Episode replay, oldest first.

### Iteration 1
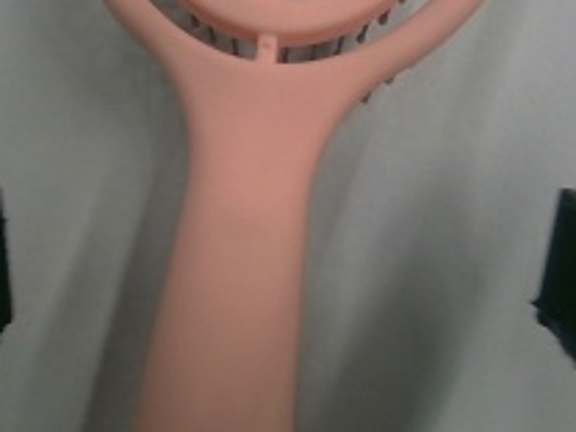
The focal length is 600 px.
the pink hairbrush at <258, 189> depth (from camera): 9.4 centimeters
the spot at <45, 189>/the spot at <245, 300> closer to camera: the spot at <245, 300>
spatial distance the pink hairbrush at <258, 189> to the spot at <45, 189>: 4.9 centimeters

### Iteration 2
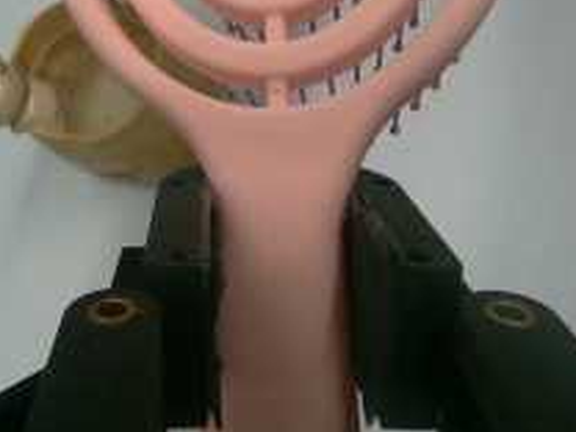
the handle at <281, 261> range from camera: 7.9 centimeters
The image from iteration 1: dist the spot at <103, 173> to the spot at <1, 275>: 3.9 centimeters
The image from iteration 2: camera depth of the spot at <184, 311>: 6.6 centimeters
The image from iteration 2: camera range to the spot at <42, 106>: 23.5 centimeters
